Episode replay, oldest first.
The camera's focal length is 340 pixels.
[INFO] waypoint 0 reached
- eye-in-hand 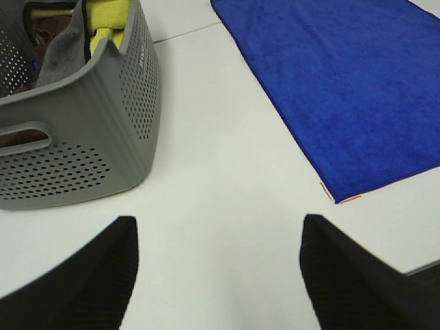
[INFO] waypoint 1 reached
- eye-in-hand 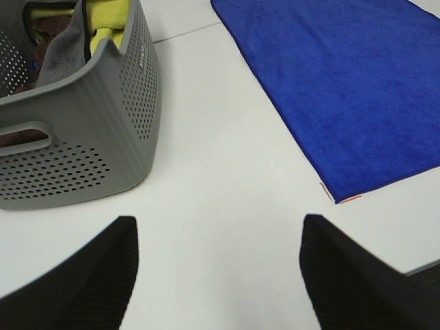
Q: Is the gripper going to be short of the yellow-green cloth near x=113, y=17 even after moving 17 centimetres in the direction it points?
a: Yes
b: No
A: a
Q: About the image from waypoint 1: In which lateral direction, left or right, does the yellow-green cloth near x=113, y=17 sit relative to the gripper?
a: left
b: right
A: a
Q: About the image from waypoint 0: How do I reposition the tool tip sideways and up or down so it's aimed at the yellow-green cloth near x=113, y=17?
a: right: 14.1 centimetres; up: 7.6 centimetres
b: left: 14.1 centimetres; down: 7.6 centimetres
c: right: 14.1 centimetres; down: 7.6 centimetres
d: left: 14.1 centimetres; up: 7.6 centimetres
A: d
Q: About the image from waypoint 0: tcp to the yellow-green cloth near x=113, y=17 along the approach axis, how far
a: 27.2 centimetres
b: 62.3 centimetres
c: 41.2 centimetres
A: c
